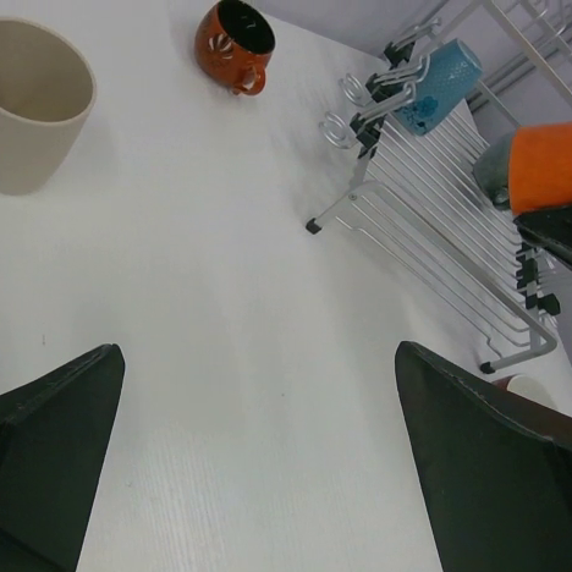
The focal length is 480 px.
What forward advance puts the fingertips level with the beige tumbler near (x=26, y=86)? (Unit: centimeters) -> 24.6 centimeters
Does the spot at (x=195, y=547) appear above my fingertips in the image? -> no
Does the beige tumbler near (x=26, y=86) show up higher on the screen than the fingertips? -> yes
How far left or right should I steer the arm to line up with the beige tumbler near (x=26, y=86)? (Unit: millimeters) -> 165 millimeters left
